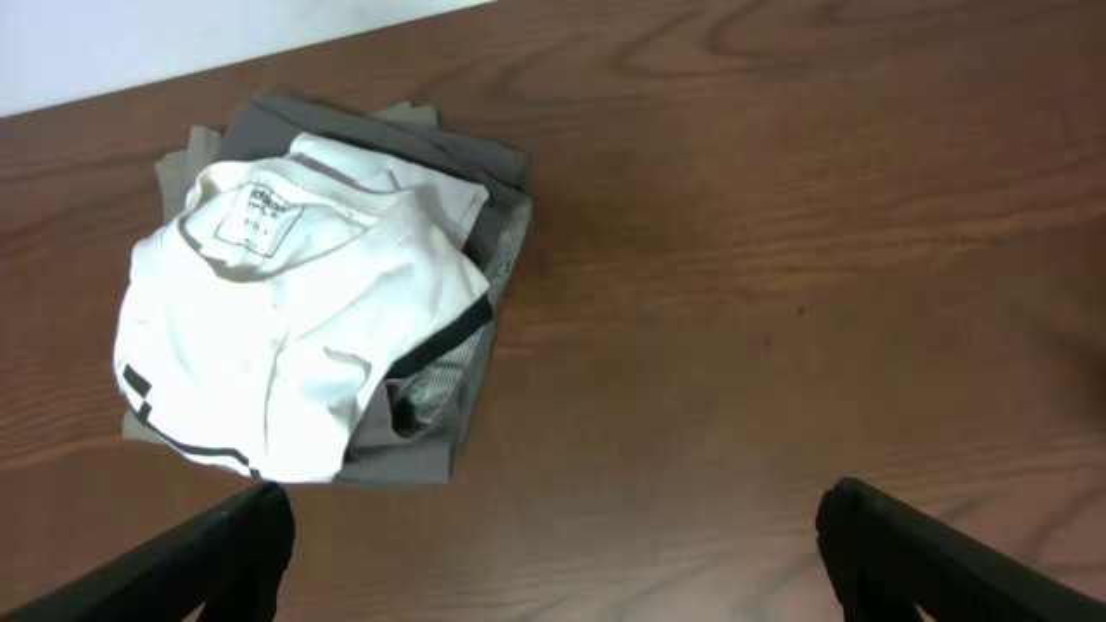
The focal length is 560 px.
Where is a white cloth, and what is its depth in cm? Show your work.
Pixel: (305, 275)
Edges: (169, 440), (398, 161)
Apparent span = √((398 − 169)² + (440 − 161)²) = 361 px
Actual span ≈ 22.5 cm
Depth = focal length × actual span / apparent span = 560 × 22.5 / 361 = 34.9 cm
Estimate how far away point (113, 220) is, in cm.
51.8
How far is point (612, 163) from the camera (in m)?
0.492
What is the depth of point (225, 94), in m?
0.545
